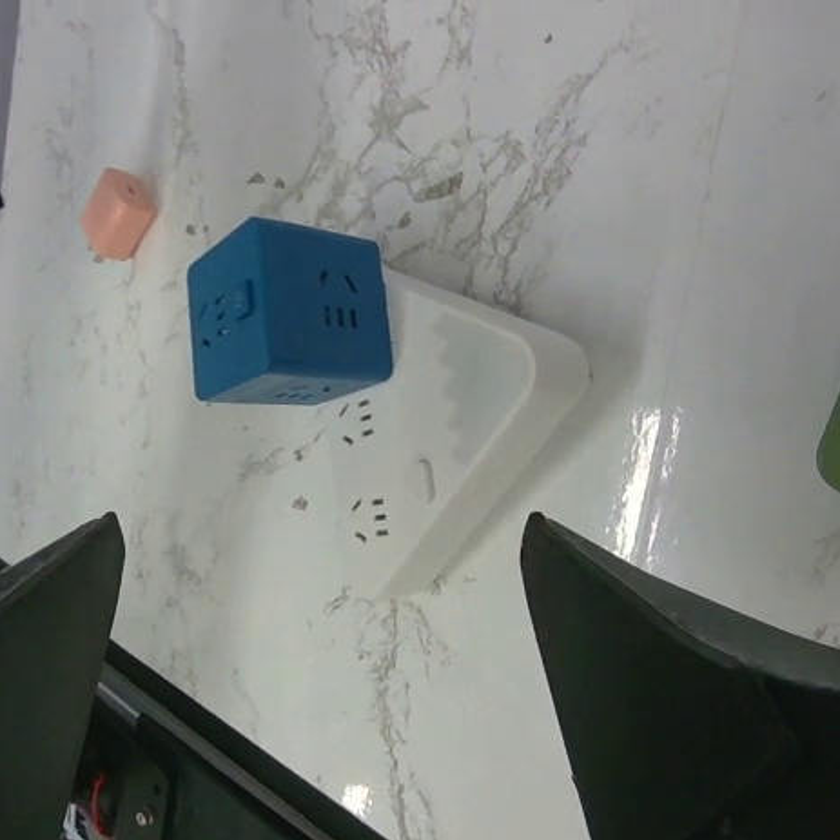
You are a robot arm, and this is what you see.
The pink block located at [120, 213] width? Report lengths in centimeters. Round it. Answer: 4
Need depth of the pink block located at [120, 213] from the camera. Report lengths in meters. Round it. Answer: 0.45
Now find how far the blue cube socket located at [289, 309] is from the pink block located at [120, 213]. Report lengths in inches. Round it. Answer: 10
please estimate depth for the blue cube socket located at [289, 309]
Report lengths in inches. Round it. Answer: 10
